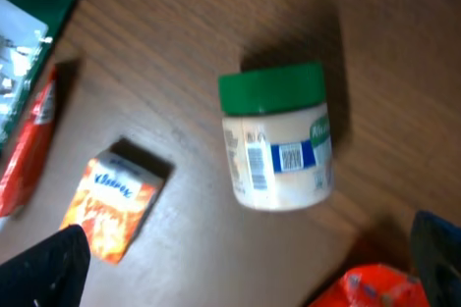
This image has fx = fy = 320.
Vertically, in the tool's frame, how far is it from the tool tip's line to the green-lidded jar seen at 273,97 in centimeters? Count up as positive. +1.3
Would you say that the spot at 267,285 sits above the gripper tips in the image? no
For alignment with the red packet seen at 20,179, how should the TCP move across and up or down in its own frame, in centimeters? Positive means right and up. -16.7, -6.2
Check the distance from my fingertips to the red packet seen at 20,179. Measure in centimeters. 22.0
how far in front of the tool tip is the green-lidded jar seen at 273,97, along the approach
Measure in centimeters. 9.8
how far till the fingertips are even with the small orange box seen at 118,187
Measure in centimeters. 11.9
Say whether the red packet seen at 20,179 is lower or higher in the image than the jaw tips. higher
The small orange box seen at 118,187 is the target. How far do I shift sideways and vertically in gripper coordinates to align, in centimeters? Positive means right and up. -8.9, -6.3
